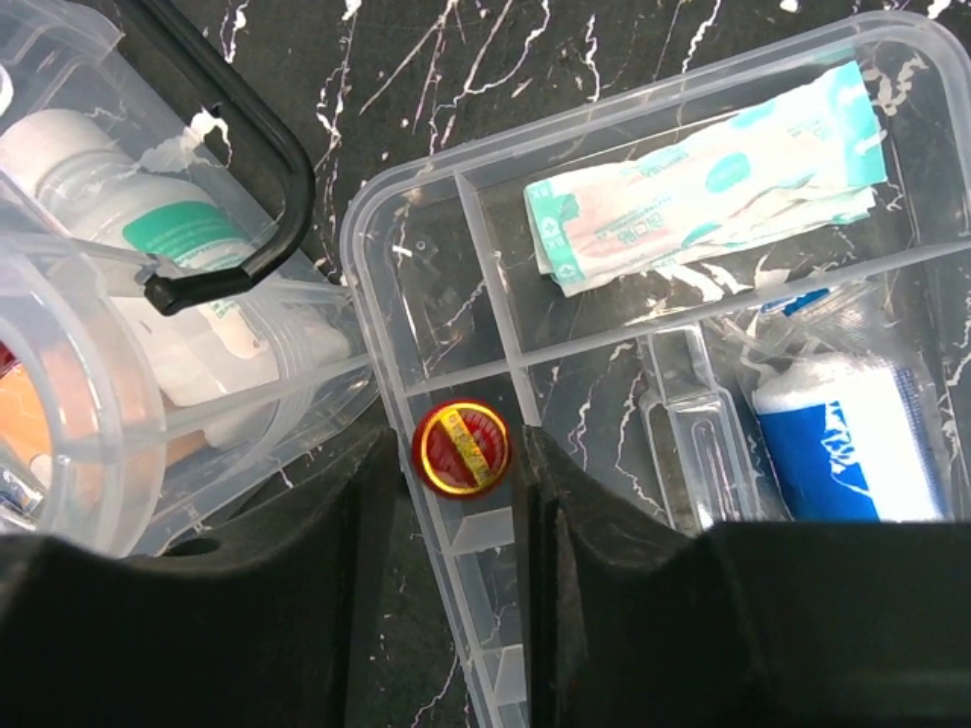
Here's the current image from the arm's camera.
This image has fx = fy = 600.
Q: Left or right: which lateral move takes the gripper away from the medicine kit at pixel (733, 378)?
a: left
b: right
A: a
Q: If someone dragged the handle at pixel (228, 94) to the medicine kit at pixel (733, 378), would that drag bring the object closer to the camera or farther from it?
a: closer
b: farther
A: b
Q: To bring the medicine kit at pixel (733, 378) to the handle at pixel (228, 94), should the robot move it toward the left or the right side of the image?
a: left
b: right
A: a
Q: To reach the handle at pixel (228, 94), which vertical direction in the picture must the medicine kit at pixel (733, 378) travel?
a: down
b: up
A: b
